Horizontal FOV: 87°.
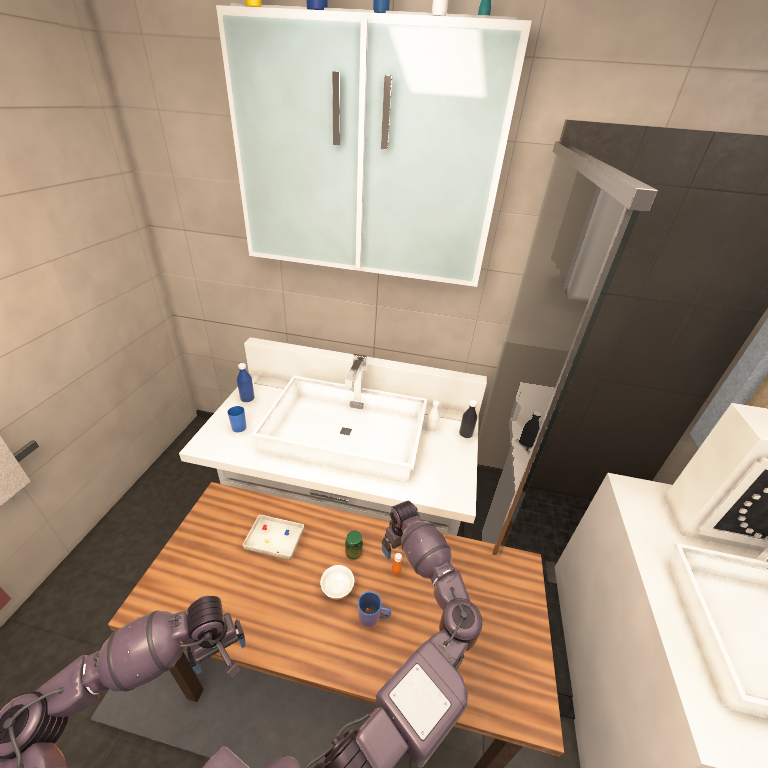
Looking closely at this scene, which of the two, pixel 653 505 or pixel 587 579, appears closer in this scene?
pixel 653 505

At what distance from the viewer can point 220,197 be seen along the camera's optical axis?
2.270m

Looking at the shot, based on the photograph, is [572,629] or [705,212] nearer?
[705,212]

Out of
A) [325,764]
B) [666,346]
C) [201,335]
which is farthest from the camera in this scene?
[201,335]

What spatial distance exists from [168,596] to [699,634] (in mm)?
1763

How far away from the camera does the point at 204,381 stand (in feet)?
10.195

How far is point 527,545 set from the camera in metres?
2.496

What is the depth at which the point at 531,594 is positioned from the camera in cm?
144.3

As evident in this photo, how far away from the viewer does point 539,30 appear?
5.304 feet

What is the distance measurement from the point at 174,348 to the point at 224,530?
5.882ft

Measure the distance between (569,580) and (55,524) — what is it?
2776 mm

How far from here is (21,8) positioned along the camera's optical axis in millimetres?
1624

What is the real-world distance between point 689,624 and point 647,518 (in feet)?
1.416

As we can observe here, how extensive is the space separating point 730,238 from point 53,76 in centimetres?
307.5

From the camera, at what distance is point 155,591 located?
1.371 metres

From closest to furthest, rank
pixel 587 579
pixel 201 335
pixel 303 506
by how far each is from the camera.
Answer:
pixel 303 506
pixel 587 579
pixel 201 335

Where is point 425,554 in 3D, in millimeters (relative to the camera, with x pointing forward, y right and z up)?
(1120, 115, -473)

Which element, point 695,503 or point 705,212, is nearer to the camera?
point 695,503

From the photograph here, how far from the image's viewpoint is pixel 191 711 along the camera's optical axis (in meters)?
1.743

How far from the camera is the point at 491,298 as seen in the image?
227.3 centimetres

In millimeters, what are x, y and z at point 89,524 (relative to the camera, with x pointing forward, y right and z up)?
(2412, -1761, -840)

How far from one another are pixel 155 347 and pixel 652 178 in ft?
9.579

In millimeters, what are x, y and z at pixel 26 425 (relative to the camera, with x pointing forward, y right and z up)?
(1935, -1715, -199)
